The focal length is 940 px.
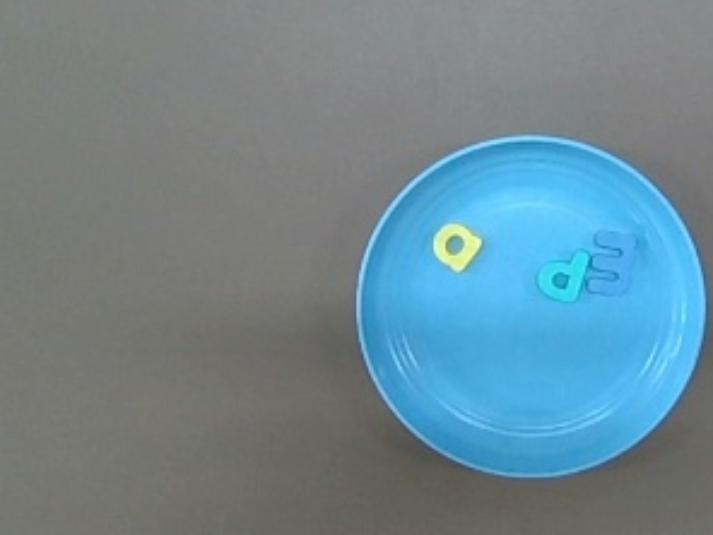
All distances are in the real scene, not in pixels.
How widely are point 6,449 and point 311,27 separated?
1.041ft

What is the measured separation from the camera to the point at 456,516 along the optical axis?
1.892ft

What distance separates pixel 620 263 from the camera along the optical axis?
52.7 centimetres

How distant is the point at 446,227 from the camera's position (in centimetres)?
54.0

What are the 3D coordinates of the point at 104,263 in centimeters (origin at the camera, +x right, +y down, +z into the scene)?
(-14.6, -0.3, 58.8)

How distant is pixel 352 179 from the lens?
555 mm

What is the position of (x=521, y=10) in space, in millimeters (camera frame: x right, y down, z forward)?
(94, -148, 523)

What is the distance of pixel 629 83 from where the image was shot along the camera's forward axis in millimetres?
519

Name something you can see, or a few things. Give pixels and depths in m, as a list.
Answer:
- blue plate [516,377]: 0.550 m

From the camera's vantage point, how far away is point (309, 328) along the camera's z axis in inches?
22.57

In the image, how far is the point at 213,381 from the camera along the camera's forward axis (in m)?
0.59

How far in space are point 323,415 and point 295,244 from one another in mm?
105

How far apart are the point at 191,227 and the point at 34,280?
100 mm

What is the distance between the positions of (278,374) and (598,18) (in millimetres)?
284

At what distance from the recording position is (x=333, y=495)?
58.7 centimetres

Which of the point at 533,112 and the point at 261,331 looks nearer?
the point at 533,112
